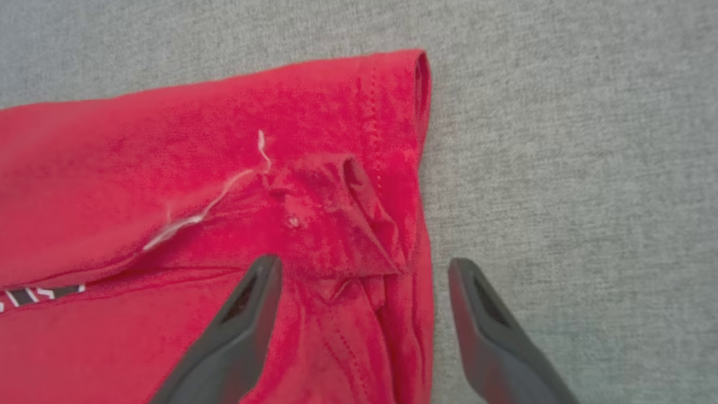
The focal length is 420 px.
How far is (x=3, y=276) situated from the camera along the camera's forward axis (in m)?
0.18

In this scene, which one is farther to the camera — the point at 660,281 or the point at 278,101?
the point at 278,101

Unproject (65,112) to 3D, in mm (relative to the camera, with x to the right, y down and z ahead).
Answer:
(-129, -39, 180)

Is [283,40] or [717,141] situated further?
[283,40]

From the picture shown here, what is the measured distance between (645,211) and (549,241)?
26 millimetres

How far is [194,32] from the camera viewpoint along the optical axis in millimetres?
175

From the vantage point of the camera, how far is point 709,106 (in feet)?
0.37

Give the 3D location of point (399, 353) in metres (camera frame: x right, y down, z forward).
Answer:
(0.012, 0.046, 0.125)

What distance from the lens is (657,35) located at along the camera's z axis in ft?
0.40

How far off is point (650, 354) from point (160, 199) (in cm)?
16.6

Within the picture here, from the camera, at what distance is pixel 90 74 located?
0.19 m

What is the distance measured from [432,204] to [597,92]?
0.185ft

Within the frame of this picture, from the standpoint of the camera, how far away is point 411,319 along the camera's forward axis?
126mm

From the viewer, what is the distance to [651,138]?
0.12 meters

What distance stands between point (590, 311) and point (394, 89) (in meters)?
0.08

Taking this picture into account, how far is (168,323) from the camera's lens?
153mm

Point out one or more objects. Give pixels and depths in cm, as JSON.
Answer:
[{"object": "hem", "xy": [350, 206], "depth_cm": 12.3}]

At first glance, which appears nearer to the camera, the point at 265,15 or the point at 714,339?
the point at 714,339
